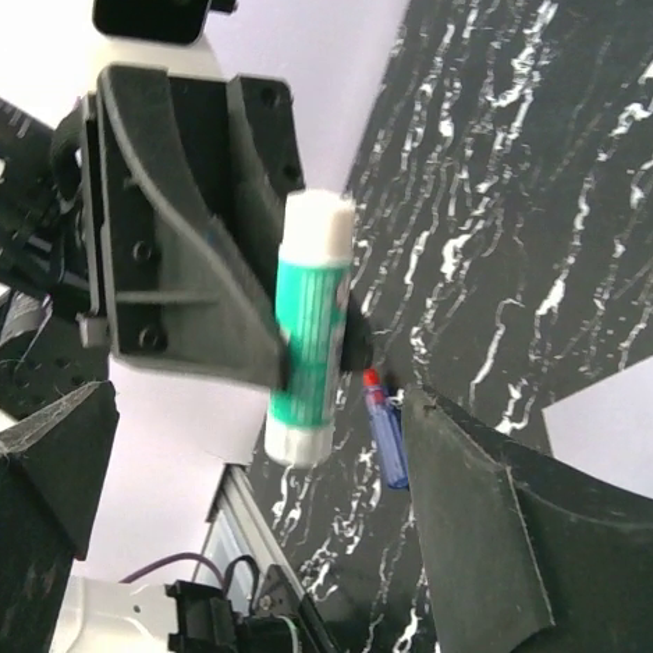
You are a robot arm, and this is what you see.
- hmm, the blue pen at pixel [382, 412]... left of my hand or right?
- Right.
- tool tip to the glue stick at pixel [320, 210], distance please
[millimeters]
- Approximately 48 millimeters.
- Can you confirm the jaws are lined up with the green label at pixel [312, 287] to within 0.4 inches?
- No.
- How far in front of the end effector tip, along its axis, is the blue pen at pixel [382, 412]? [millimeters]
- Approximately 199 millimeters.
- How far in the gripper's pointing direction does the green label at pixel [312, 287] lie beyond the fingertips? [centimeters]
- Approximately 2.3 centimeters.
